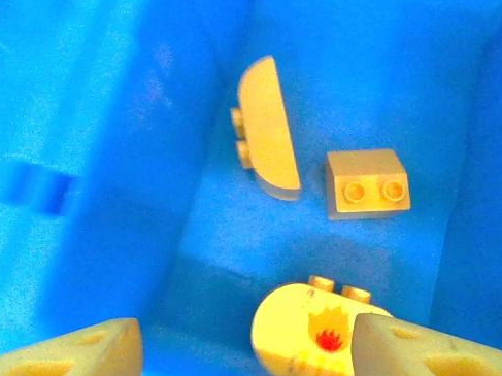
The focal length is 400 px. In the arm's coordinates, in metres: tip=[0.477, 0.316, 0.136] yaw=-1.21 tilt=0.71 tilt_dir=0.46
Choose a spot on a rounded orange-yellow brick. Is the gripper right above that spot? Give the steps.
Rounded orange-yellow brick: at (320, 338)
Spot straight below the gripper: (263, 316)
Gap right in the image ≈ 0.021 m
Gap up in the image ≈ -0.009 m
Image right, in the arm's axes = (cos(yaw), sin(yaw)) = (cos(-1.21), sin(-1.21)) = (0.353, -0.936)
Image up, in the arm's axes = (-sin(yaw), cos(yaw)) = (0.936, 0.353)
Move = gap right × image right + gap up × image up = 0.021 × (0.353, -0.936) + (-0.009) × (0.936, 0.353) = (-0.001, -0.023) m
Target = tip + move = (0.477, 0.316) + (-0.001, -0.023) = (0.476, 0.293) m
Length of the move = √((-0.001)² + (-0.023)²) = 0.023 m
Lined up (within 0.02 m)? 0.023 ≥ 0.02, so no
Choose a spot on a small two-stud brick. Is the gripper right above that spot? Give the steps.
Small two-stud brick: at (367, 183)
Spot straight below the gripper: (263, 316)
Gap right in the image ≈ 0.046 m
Gap up in the image ≈ 0.054 m
Image right, in the arm's axes = (cos(yaw), sin(yaw)) = (cos(-1.21), sin(-1.21)) = (0.353, -0.936)
Image up, in the arm's axes = (-sin(yaw), cos(yaw)) = (0.936, 0.353)
Move = gap right × image right + gap up × image up = 0.046 × (0.353, -0.936) + 0.054 × (0.936, 0.353) = (0.067, -0.024) m
Target = tip + move = (0.477, 0.316) + (0.067, -0.024) = (0.544, 0.292) m
Length of the move = √(0.067² + (-0.024)²) = 0.071 m
Lined up (within 0.02 m)? 0.071 ≥ 0.02, so no
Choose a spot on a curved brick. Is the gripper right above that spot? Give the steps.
Curved brick: at (269, 142)
Spot straight below the gripper: (263, 316)
Gap right in the image ≈ 0.004 m
Gap up in the image ≈ 0.074 m
Image right, in the arm's axes = (cos(yaw), sin(yaw)) = (cos(-1.21), sin(-1.21)) = (0.353, -0.936)
Image up, in the arm's axes = (-sin(yaw), cos(yaw)) = (0.936, 0.353)
Move = gap right × image right + gap up × image up = 0.004 × (0.353, -0.936) + 0.074 × (0.936, 0.353) = (0.071, 0.022) m
Target = tip + move = (0.477, 0.316) + (0.071, 0.022) = (0.548, 0.338) m
Length of the move = √(0.071² + 0.022²) = 0.074 m
Lined up (within 0.02 m)? 0.074 ≥ 0.02, so no
